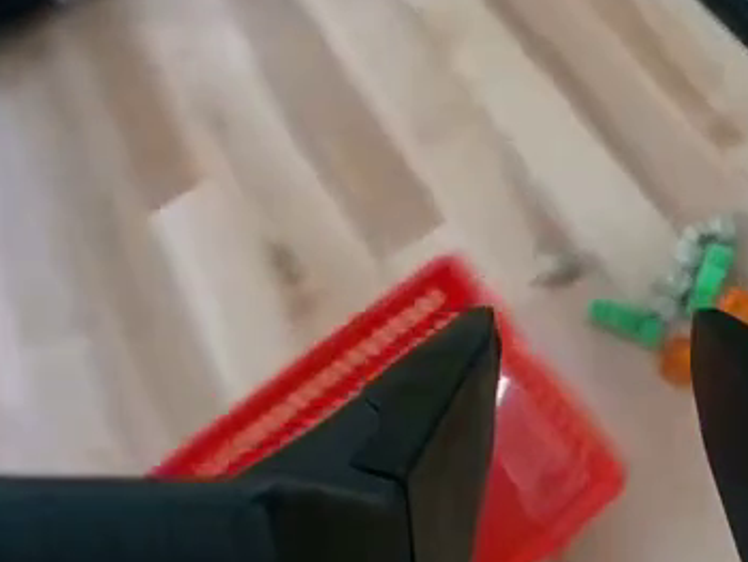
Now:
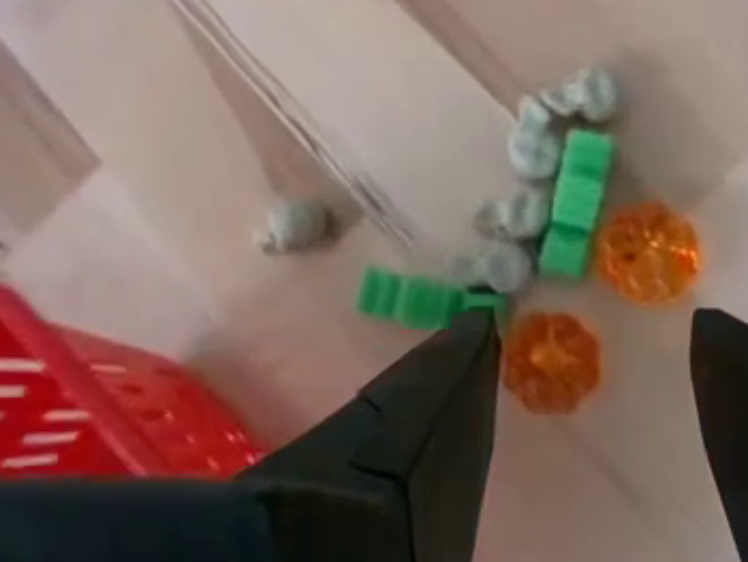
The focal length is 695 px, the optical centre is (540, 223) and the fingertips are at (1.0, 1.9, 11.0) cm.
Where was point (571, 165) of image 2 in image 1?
[709, 260]
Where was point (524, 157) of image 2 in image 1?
[683, 255]
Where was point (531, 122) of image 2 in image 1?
[689, 238]
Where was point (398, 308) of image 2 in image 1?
[611, 322]
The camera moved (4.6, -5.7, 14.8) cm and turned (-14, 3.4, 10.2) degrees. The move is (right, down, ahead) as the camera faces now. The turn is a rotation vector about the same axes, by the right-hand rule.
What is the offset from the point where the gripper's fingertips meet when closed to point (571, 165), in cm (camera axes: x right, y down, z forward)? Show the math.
Same point in image 1: (709, 260)
Lens distortion: small
With the camera's turn undone = (709, 260) rotated by (14, -3.4, -10.2) degrees = (658, 62)
Shift in y = 62 - 165 = -103 px
Pixels from centre = 62 - 223 = -161 px
Depth = (focal length * move down - pixels from centre * move ahead) / shift = (695 * (-5.7) - (-161) * 14.8) / (-103) = (-3961.5 - (-2382.8)) / (-103) = -1578.7 / (-103) = 15.3 cm
Right of the camera = (x - centre x) * depth / focal length = (571 - 540) * 15.3 / 695 = 0.7 cm
Down from the camera = (y - centre y) * depth / focal length = (165 - 223) * 15.3 / 695 = -1.3 cm
Offset = (right, down, depth) - fingertips = (0.7, -1.3, 15.3) - (1.0, 1.9, 11.0) = (-0.3, -3.2, 4.3) cm
Between the fingers? no
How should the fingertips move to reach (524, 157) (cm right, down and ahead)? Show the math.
Same point in image 1: (683, 255)
Lens distortion: small
With the camera's turn undone = (683, 255) rotated by (14, -3.4, -10.2) degrees = (631, 62)
Shift in x = 631 - 524 = 107 px
Pixels from centre = 631 - 540 = 91 px
Depth = (focal length * move right - pixels from centre * move ahead) / shift = (695 * 4.6 - 91 * 14.8) / 107 = (3197 - 1346.8) / 107 = 1850.2 / 107 = 17.3 cm
Right of the camera = (x - centre x) * depth / focal length = (524 - 540) * 17.3 / 695 = -0.4 cm
Down from the camera = (y - centre y) * depth / focal length = (157 - 223) * 17.3 / 695 = -1.6 cm
Offset = (right, down, depth) - fingertips = (-0.4, -1.6, 17.3) - (1.0, 1.9, 11.0) = (-1.4, -3.5, 6.3) cm
Between the fingers? no
